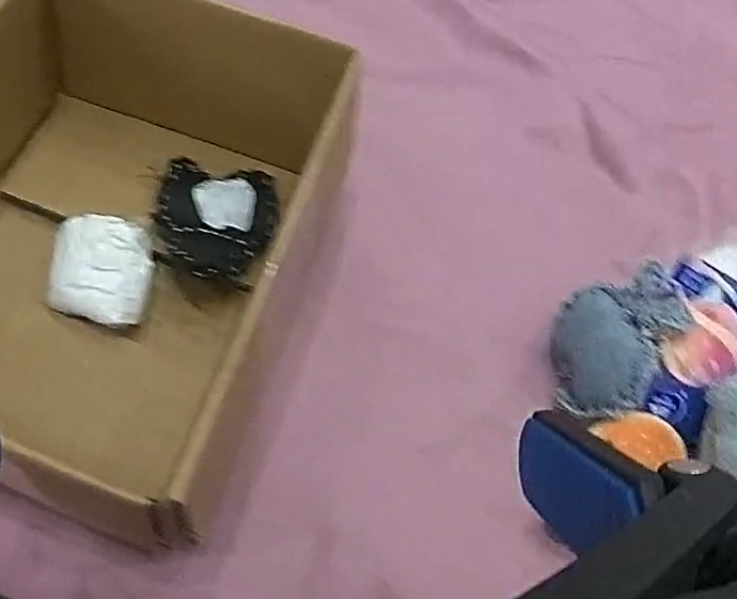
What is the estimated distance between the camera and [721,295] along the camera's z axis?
31.6cm

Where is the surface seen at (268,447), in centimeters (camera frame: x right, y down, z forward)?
(-4.0, 6.2, 32.4)

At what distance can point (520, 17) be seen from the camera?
18.49 inches

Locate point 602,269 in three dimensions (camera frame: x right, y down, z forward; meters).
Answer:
(0.115, -0.013, 0.380)

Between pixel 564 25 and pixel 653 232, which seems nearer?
pixel 653 232

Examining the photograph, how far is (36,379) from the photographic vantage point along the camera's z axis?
0.313 m

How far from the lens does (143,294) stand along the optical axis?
32.5 centimetres

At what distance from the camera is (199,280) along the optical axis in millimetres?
351

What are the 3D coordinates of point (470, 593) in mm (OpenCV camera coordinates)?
(43, 117, 302)

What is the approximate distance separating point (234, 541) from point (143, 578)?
3.9 centimetres

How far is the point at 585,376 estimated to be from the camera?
1.071 ft

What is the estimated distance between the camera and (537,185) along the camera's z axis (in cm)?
40.0

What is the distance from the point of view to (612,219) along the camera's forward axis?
39.5cm

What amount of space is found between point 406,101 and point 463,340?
0.140 metres

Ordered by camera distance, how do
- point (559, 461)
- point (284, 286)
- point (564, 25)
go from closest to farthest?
point (559, 461) < point (284, 286) < point (564, 25)

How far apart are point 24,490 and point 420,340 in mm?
179

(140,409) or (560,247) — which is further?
(560,247)

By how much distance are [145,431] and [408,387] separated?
0.113 meters

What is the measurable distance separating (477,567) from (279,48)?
0.227 metres

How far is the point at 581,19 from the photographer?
475 millimetres

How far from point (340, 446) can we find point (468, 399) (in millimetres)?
59

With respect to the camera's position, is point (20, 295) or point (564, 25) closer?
point (20, 295)

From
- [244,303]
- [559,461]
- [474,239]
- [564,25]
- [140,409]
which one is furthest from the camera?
[564,25]
